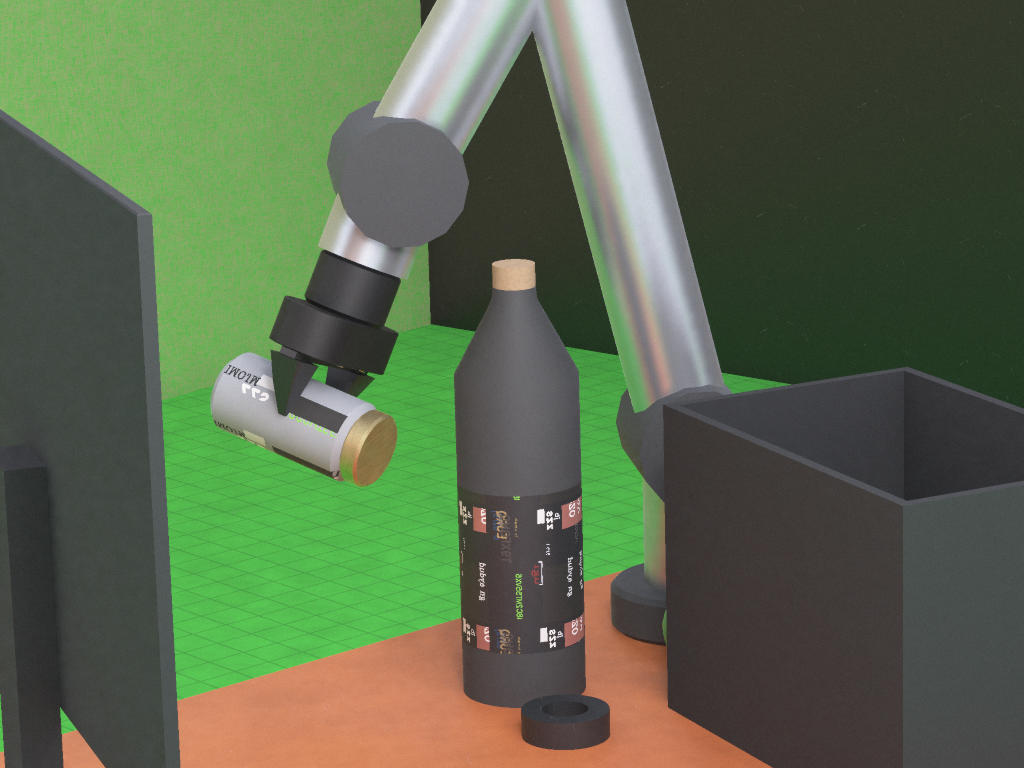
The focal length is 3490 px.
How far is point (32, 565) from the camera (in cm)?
206.6
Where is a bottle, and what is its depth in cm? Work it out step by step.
Pixel: (519, 501)
Edge pixels: (513, 259), (524, 703)
Apparent span = √((524 - 513)² + (703 - 259)²) = 444 px
Physical span ≈ 31.4 cm
Depth = focal length × physical span / apparent span = 3490 × 31.4 / 444 = 246.8 cm
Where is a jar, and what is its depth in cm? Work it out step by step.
Pixel: (310, 426)
Edge pixels: (216, 382), (390, 458)
Apparent span = √((390 - 216)² + (458 - 382)²) = 190 px
Physical span ≈ 14.0 cm
Depth = focal length × physical span / apparent span = 3490 × 14.0 / 190 = 257.2 cm
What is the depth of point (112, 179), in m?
5.71
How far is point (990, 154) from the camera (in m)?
5.51
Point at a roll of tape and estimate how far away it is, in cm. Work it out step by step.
Pixel: (565, 722)
Edge pixels: (521, 722), (609, 722)
Apparent span = 609 - 521 = 88 px
Physical span ≈ 6.0 cm
Depth = focal length × physical span / apparent span = 3490 × 6.0 / 88 = 238.0 cm
